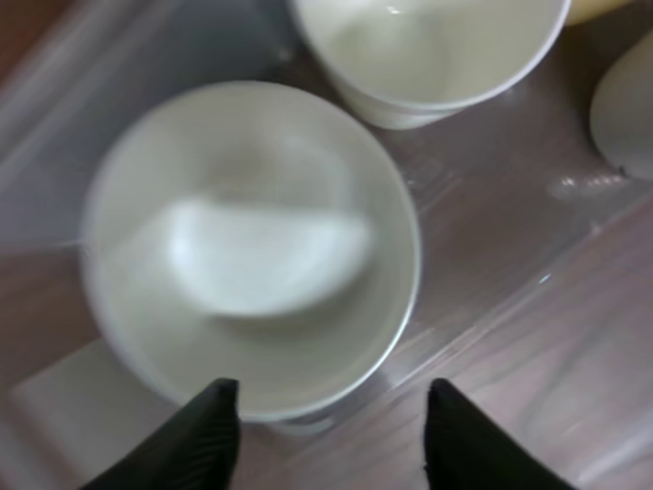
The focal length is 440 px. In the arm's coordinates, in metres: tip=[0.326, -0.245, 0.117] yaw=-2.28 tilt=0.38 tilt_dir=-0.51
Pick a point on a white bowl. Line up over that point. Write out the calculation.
White bowl: at (246, 155)
Going straight down, the gripper lands at: (341, 290)
Error right in the image ≈ -0.048 m
Error up in the image ≈ 0.067 m
Image right, in the arm's axes = (cos(yaw), sin(yaw)) = (cos(-2.28), sin(-2.28)) = (-0.651, -0.759)
Image up, in the arm's axes = (-sin(yaw), cos(yaw)) = (0.759, -0.651)
Move = error right × image right + error up × image up = -0.048 × (-0.651, -0.759) + 0.067 × (0.759, -0.651) = (0.082, -0.007) m
Target = tip + move = (0.326, -0.245) + (0.082, -0.007) = (0.408, -0.252) m
Length of the move = √(0.082² + (-0.007)²) = 0.082 m
Lined up already (within 0.02 m)? 0.082 ≥ 0.02, so no
